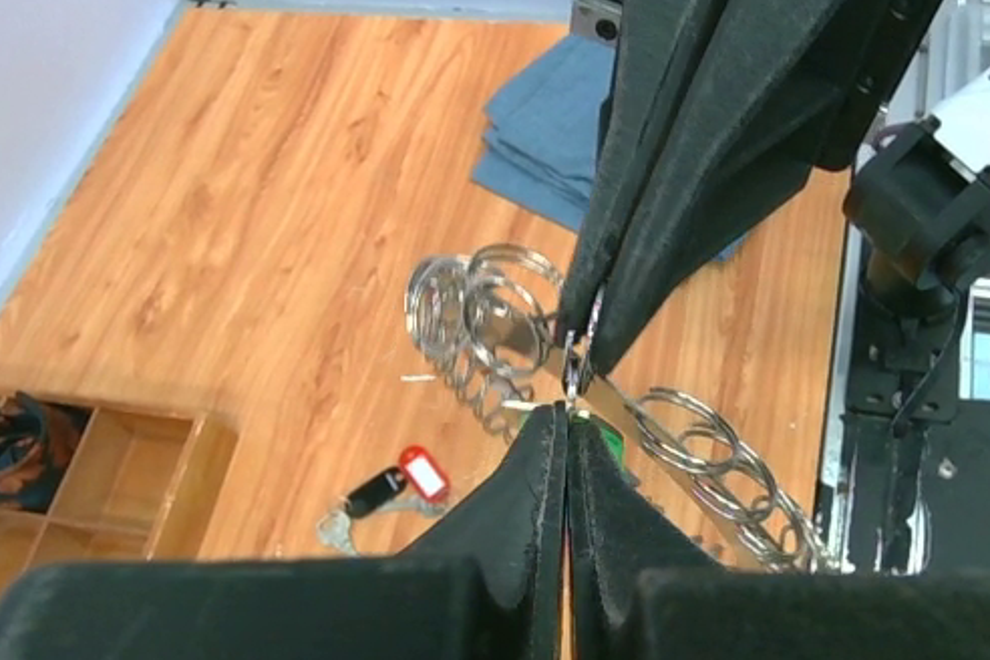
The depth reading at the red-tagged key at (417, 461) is 56.1 cm.
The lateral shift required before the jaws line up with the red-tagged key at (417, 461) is 11.3 cm left.
